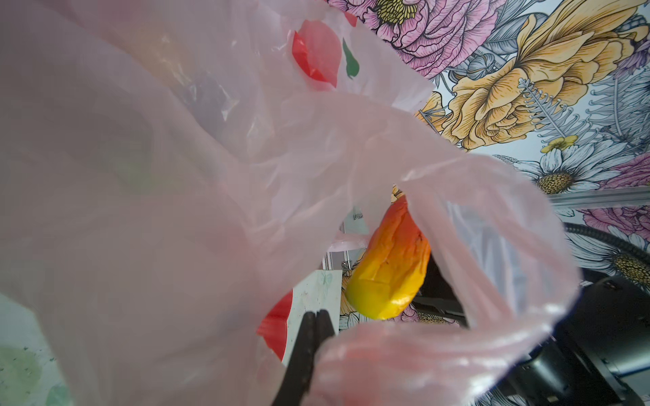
> Which is nearer to us in this shot, point (586, 221) or point (405, 16)?
1) point (405, 16)
2) point (586, 221)
1
> Compute the depth of point (444, 103) in camera coordinates.
1) 21.9 in
2) 35.4 in
3) 13.6 in
1
> If I'm looking through this camera, how far away is point (568, 109)?
1) 38.6 in
2) 21.2 in
3) 6.4 in
4) 11.7 in
2
